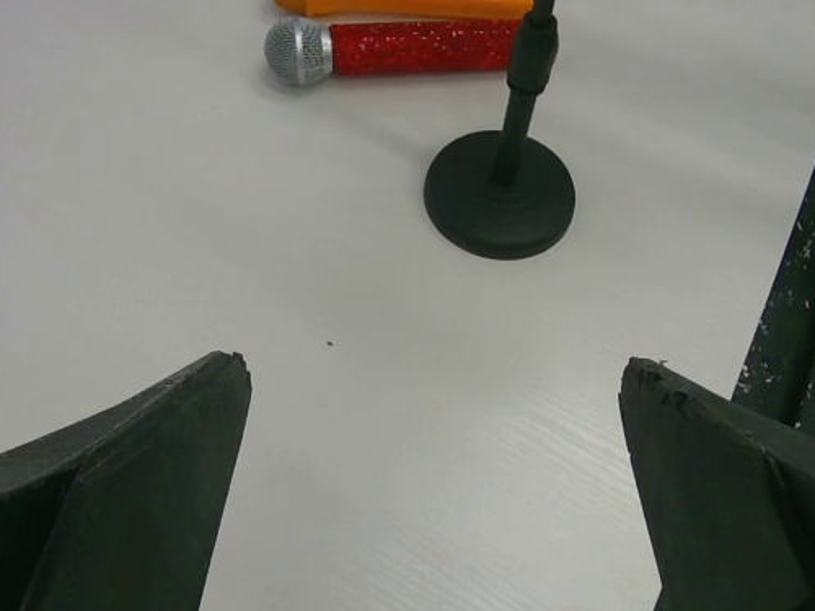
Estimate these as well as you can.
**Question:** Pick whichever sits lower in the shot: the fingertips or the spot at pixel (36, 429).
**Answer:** The spot at pixel (36, 429).

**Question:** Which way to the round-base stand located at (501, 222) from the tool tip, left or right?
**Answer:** Right.

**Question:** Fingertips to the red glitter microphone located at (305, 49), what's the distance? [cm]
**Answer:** 39.2 cm.

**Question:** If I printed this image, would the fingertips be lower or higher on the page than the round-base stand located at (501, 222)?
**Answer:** Lower.

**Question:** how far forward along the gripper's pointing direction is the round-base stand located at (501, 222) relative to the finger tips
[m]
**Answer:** 0.234 m.

